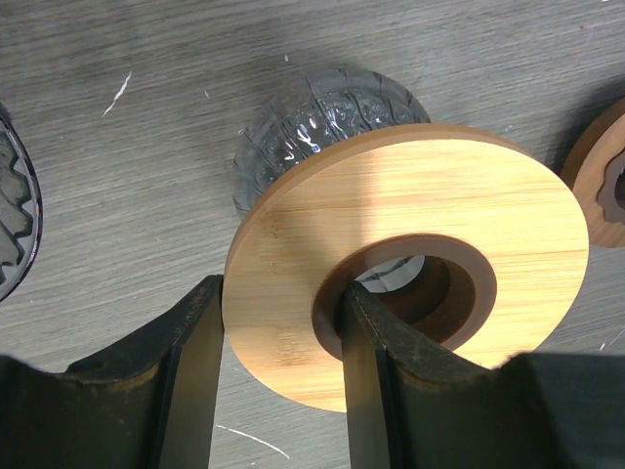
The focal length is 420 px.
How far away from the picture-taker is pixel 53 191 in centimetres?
20.9

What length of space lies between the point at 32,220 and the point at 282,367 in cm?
10.0

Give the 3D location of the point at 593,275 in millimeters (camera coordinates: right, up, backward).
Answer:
(213, -31, -332)

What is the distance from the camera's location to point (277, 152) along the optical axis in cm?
19.7

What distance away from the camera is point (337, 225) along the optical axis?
0.120m

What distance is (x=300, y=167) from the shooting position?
0.381ft

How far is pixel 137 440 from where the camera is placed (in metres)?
0.060

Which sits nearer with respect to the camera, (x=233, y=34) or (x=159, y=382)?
(x=159, y=382)

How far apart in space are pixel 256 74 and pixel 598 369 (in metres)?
0.201

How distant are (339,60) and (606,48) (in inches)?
6.11

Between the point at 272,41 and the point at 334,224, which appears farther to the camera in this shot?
the point at 272,41

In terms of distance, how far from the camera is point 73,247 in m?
0.226

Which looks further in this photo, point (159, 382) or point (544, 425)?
point (159, 382)

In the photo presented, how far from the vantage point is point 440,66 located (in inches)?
8.97

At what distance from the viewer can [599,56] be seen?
247 millimetres

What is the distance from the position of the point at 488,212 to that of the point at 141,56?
0.165 metres

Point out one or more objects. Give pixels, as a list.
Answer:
- bamboo ring (418, 195)

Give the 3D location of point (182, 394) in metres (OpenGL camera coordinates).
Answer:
(-0.027, -0.033, -0.086)
